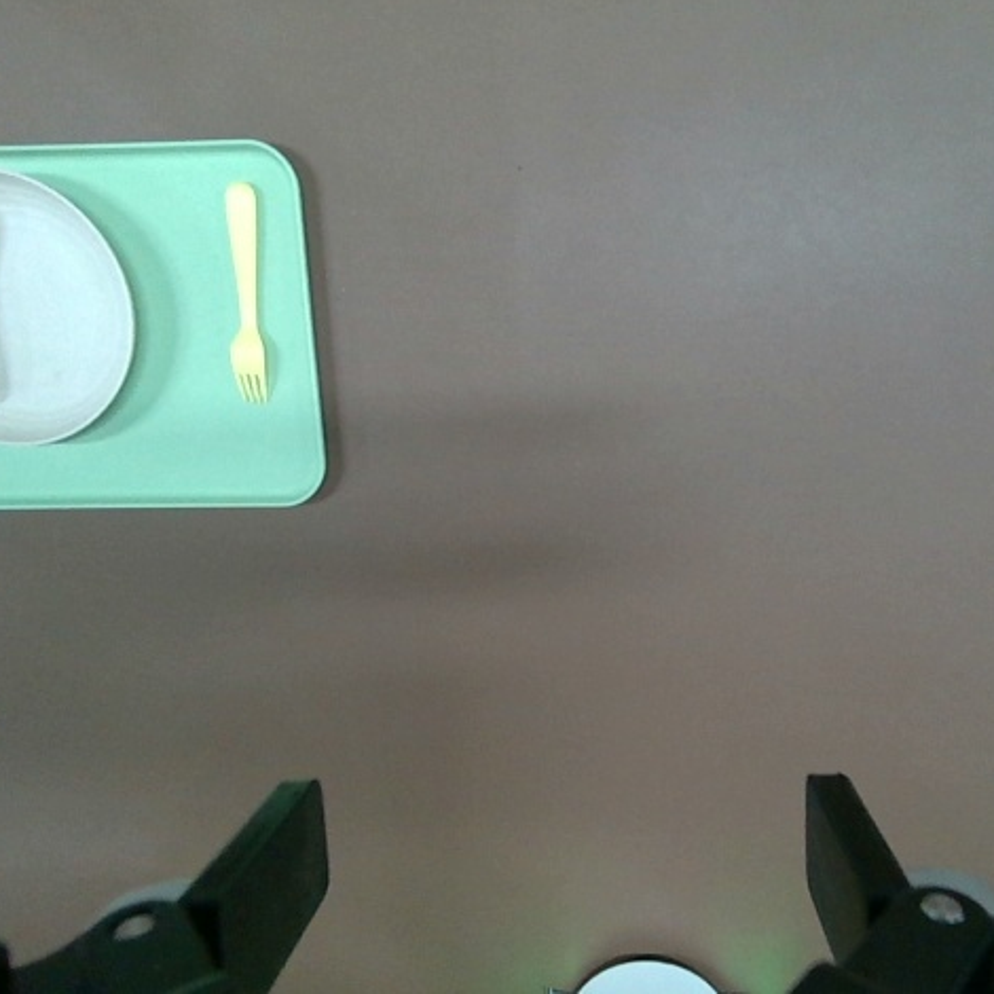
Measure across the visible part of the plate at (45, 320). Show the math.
Real size ≈ 19.3 cm
Opposite edges: (37, 180), (37, 445)
Size in pixels = 445 - 180 = 265 px
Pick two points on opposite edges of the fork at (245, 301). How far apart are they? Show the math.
Real size ≈ 15.7 cm
Opposite edges: (238, 182), (251, 402)
Size in pixels = √((251 - 238)² + (402 - 182)²) = 220 px
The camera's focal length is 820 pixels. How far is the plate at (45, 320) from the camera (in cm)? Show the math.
Depth = focal length · real size / size in pixels = 820 · 19.3 / 265 = 59.7 cm
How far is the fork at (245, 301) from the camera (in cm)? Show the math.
Depth = focal length · real size / size in pixels = 820 · 15.7 / 220 = 58.5 cm
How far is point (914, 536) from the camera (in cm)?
61.8
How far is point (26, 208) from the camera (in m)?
0.585
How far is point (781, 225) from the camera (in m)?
0.573
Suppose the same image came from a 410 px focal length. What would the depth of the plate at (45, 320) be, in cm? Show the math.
Depth = focal length · real size / size in pixels = 410 · 19.3 / 265 = 29.9 cm
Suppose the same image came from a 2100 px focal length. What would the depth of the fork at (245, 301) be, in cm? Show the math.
Depth = focal length · real size / size in pixels = 2100 · 15.7 / 220 = 149.9 cm
